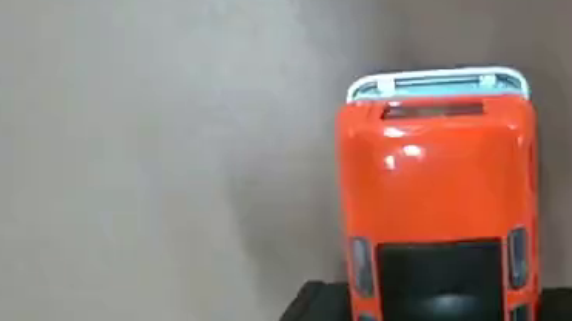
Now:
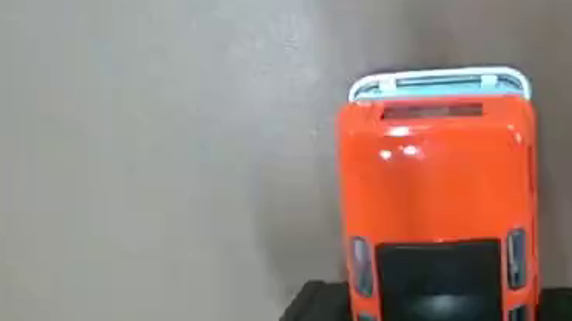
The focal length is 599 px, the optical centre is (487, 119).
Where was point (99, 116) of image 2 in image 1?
out of view
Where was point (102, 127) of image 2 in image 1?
out of view
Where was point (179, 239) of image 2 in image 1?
out of view
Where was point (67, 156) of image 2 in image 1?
out of view
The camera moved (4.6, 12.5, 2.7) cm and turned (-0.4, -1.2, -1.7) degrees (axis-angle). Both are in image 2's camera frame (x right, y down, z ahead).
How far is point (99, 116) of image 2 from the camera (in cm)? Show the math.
In image 1: out of view, so can't triangulate
Estimated depth ≈ 16.8 cm
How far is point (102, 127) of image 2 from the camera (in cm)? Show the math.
In image 1: out of view, so can't triangulate
Estimated depth ≈ 16.8 cm
